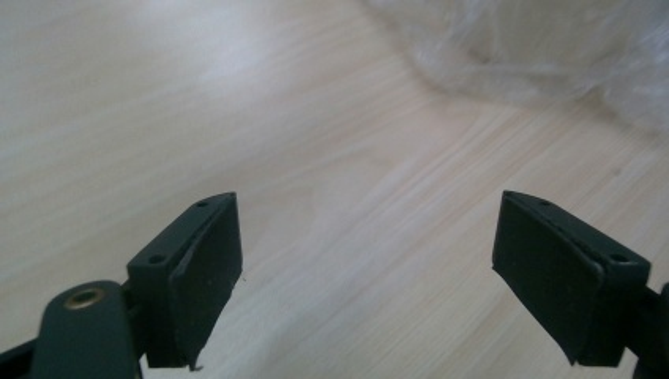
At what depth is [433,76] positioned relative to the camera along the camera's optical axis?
251 millimetres

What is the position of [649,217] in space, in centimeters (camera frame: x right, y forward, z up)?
(18.7, 20.3, -1.6)

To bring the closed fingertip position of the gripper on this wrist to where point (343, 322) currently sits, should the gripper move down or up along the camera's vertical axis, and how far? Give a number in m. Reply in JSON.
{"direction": "down", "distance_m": 0.055}

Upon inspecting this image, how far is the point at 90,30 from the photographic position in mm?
260

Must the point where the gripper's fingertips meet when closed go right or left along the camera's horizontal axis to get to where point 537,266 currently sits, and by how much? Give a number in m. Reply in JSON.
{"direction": "right", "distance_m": 0.038}

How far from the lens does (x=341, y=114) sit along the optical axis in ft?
0.755

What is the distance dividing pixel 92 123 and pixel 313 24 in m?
0.179

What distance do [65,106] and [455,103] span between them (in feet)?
0.854

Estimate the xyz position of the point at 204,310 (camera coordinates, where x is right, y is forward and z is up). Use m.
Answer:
(-0.029, 0.075, -0.027)

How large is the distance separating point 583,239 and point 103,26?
0.332 m

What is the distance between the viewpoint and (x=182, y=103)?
226mm

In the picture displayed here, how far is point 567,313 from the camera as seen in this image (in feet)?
0.232

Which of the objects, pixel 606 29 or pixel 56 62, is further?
pixel 56 62

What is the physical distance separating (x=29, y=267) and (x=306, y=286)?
13.4 cm

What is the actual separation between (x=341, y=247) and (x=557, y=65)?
0.662 ft

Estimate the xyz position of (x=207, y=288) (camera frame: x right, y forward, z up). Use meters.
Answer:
(-0.029, 0.077, -0.022)

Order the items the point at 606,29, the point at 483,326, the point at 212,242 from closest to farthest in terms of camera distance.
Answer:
the point at 212,242 → the point at 483,326 → the point at 606,29

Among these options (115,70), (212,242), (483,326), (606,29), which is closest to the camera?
(212,242)

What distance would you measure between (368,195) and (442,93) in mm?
106

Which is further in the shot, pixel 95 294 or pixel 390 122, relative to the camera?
pixel 390 122

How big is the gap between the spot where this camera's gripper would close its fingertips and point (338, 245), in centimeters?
7.0

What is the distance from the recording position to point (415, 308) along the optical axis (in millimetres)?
165

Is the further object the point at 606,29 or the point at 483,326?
the point at 606,29

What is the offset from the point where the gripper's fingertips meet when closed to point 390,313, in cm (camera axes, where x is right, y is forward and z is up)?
(1.7, 4.9, -5.1)

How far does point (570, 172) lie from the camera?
216 mm

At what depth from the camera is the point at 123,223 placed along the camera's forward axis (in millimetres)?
179

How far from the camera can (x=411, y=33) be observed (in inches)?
10.65
